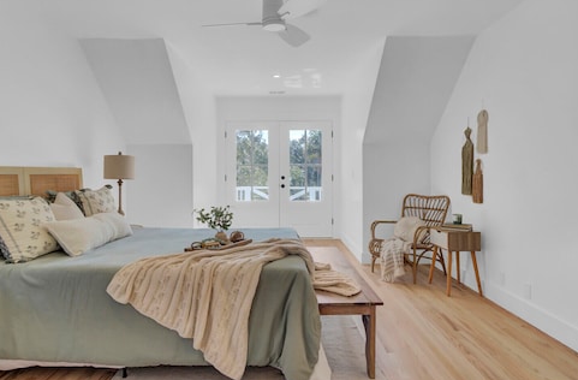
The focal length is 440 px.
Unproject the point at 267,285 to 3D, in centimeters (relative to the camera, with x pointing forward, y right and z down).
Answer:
(230, -12, 50)

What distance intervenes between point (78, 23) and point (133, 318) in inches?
109

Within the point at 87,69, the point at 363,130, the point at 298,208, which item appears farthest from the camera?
the point at 298,208

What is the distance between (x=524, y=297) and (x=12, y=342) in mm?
3435

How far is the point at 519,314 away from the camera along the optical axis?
337cm

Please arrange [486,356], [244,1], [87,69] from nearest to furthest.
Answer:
[486,356], [244,1], [87,69]

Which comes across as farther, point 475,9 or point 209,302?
point 475,9

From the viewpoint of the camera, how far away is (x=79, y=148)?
13.6 feet

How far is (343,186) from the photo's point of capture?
692cm

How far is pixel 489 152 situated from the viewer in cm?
392

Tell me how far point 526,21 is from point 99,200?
3679mm

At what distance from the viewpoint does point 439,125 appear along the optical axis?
505 centimetres

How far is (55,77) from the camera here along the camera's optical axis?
12.4 ft

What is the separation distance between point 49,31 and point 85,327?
8.65ft

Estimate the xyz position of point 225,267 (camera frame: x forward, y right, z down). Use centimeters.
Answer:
(233, -34, 42)

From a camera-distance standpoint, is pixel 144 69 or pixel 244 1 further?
pixel 144 69

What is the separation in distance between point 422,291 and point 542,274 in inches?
45.3

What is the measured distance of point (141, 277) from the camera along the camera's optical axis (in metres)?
2.31

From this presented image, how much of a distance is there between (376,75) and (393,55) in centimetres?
26

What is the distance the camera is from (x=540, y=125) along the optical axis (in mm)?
3186

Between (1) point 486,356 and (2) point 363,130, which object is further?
(2) point 363,130

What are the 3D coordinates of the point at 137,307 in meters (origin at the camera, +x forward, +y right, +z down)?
(2.27, -0.80, 0.62)

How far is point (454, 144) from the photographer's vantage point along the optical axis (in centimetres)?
464
